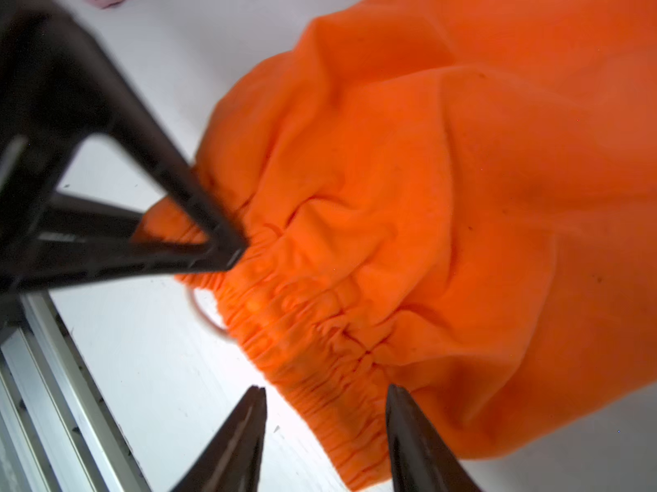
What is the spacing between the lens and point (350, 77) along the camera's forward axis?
0.149 m

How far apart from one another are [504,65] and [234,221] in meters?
0.184

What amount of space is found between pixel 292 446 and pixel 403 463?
0.113m

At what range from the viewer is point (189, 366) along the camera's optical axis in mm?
189

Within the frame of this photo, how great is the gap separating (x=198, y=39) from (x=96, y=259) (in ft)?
0.791

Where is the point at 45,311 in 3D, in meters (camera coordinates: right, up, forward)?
(-0.229, -0.050, 0.215)

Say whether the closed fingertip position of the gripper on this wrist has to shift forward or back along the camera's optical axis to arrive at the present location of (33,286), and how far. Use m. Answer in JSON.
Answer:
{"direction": "back", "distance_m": 0.025}

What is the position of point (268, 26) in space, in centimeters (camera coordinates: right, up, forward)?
(-5.1, 17.2, 23.0)

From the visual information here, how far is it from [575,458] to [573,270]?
3.74 inches

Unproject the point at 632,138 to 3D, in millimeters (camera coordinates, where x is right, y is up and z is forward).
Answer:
(161, 53, 152)

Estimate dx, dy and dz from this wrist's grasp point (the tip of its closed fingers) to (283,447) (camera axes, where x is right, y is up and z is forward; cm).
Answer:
(-2.5, -6.7, 7.6)

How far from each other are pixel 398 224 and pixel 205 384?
0.160 meters

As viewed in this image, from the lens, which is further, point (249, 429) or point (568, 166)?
point (568, 166)

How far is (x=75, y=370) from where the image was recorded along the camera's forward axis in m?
0.202

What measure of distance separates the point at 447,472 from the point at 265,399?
61 mm

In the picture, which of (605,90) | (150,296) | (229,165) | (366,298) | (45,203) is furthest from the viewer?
(150,296)

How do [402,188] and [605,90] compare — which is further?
[605,90]

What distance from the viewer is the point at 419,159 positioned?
138 millimetres

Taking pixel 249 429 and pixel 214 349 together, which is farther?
pixel 214 349

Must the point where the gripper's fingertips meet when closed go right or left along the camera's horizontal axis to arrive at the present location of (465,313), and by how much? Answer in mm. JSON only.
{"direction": "right", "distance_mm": 70}

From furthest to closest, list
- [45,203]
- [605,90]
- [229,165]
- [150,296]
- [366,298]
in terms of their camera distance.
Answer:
1. [150,296]
2. [605,90]
3. [366,298]
4. [229,165]
5. [45,203]

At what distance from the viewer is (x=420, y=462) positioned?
2.66 inches

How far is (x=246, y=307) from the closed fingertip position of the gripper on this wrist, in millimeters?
49

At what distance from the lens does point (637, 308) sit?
0.141m

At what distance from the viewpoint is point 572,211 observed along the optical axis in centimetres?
14.9

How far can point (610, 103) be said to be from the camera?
0.517 feet

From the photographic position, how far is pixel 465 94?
154 mm
